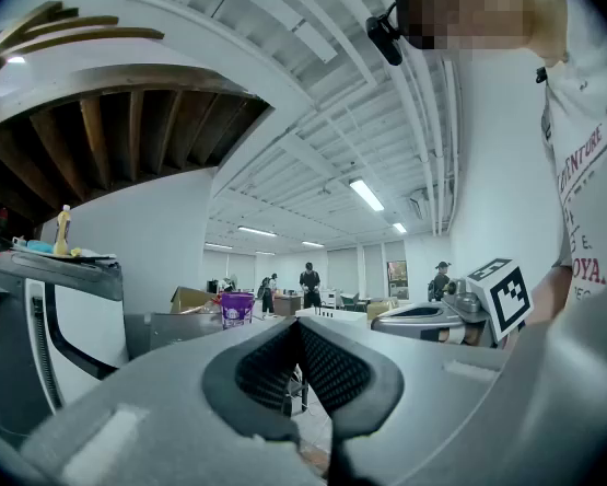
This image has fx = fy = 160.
From this vantage point, how far off is pixel (417, 241)?
Answer: Approximately 4.86 m
Compare the depth of pixel (320, 224) and pixel (295, 250); which is closer to the camera?
Answer: Pixel (320, 224)
does pixel (241, 230) sit closer to the lens than pixel (238, 303) does
Yes or no?
Answer: No
Range to pixel (179, 268)?
Answer: Approximately 1.56 m
i need the depth for pixel (287, 169)
Answer: Approximately 2.27 m
What's the straight distance from pixel (241, 230) over to pixel (238, 303)?
Answer: Approximately 3.91 m
